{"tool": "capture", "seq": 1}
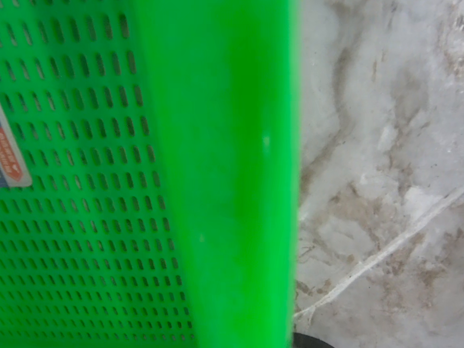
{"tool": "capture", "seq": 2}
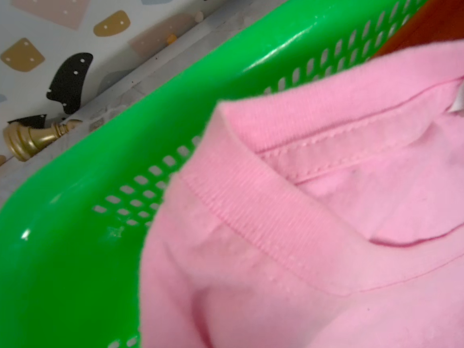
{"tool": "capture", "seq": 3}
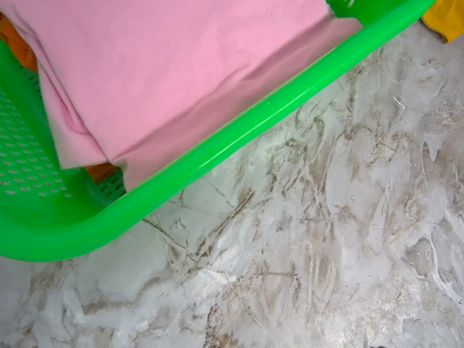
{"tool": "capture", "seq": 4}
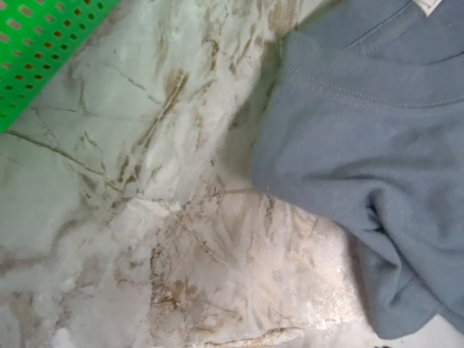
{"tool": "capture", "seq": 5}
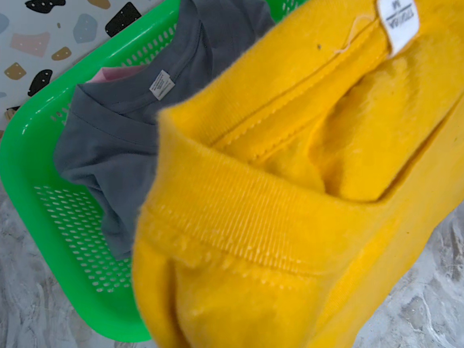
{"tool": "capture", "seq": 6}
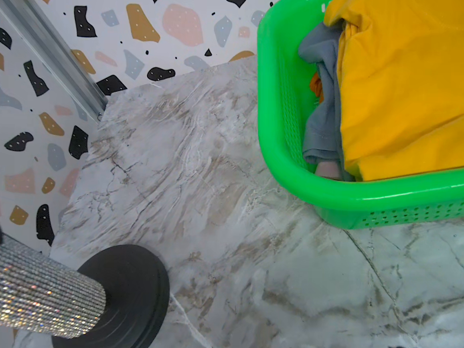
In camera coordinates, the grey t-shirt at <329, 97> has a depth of 9.9in.
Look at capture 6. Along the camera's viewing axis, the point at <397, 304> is 7.1in out.
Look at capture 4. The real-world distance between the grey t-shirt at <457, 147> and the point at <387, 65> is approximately 2.4in.
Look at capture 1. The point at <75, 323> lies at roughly 6.7in from the camera.
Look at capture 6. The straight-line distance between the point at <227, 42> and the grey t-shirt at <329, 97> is 10.4in.
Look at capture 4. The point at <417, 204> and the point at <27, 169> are 9.6in apart.
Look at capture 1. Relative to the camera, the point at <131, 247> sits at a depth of 5.7in.
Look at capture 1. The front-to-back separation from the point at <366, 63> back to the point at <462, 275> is 1.0in.
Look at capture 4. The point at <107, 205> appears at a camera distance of 7.2in.
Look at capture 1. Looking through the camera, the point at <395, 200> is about 5.2in away.
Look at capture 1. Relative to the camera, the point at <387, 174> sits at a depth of 5.0in.
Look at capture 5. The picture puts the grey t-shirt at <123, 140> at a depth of 11.3in.
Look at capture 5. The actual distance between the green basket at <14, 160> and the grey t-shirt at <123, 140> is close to 4.4in.
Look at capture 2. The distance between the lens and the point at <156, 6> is 8.4in.
